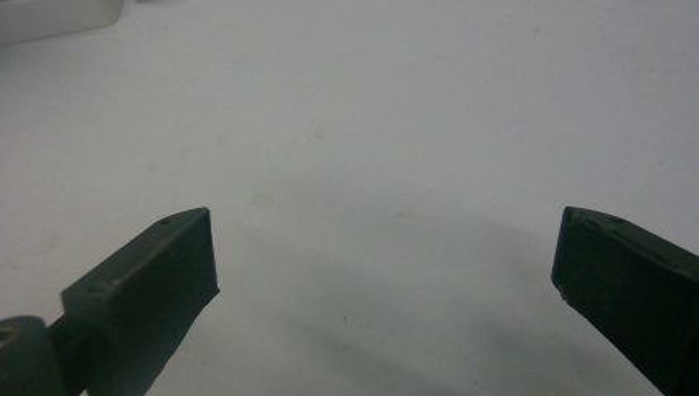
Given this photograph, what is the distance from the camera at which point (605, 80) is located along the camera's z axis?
174 millimetres

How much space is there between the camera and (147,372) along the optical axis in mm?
64

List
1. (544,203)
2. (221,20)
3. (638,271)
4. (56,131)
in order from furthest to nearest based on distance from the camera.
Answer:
(221,20), (56,131), (544,203), (638,271)

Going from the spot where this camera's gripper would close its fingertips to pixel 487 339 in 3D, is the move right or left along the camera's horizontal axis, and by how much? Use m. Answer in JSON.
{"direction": "right", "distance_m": 0.034}

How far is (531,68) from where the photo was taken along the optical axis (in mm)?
184

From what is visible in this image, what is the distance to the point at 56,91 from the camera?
217mm

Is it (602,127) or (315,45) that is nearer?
(602,127)

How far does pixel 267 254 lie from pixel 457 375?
76mm

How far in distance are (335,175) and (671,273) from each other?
11.4 cm

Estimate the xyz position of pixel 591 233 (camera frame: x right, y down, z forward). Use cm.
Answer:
(5.4, 0.8, 8.0)

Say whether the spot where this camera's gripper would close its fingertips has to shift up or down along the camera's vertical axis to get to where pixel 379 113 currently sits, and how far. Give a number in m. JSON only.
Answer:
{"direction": "up", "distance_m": 0.048}

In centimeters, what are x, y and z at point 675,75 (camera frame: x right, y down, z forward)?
(15.7, -5.9, 17.2)

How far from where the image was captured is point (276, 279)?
13.0cm

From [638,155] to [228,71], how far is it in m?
0.208

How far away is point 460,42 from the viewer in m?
0.204

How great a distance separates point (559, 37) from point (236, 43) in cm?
19.2

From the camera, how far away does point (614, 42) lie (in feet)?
0.624

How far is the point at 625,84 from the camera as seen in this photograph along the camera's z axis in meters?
0.171

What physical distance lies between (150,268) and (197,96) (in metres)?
0.159

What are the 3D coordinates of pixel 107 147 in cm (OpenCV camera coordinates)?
(-12.2, -2.5, 18.1)

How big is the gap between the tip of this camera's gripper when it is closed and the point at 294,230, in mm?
42

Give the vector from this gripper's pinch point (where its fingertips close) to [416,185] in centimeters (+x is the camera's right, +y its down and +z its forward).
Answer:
(1.9, -1.1, 3.6)

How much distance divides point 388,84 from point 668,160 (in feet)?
0.410

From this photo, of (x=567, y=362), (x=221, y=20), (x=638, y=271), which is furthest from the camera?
(x=221, y=20)

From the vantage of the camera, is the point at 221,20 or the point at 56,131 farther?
the point at 221,20

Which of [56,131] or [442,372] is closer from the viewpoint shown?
[442,372]

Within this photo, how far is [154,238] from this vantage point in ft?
0.231
